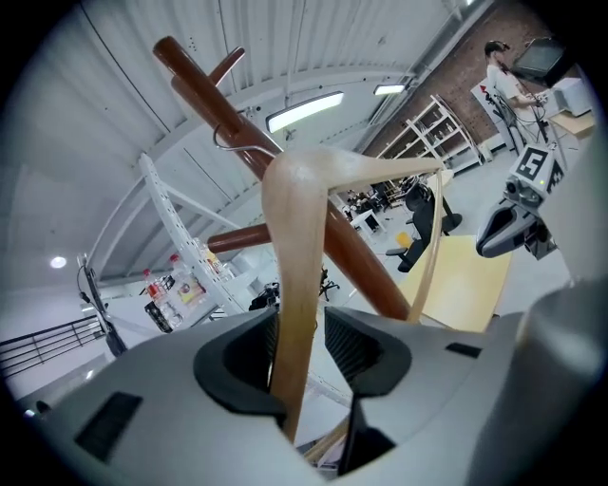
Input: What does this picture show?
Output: A wrist-camera view of a gripper around a light wooden hanger near a reddish-brown wooden rack, in a workshop-like room with shelves, another robotic gripper and a person in the background.
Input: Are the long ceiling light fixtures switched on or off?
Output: Switched on
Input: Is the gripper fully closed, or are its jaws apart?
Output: Partly open, with its jaws apart around a wooden piece
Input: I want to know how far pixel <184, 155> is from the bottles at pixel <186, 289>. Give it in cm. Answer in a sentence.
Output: The actual distance between pixel <184, 155> and the bottles at pixel <186, 289> is close to 168.2 cm.
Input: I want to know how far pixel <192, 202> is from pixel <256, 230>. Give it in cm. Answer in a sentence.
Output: The estimated distance from pixel <256, 230> to pixel <192, 202> is 63.7 cm.
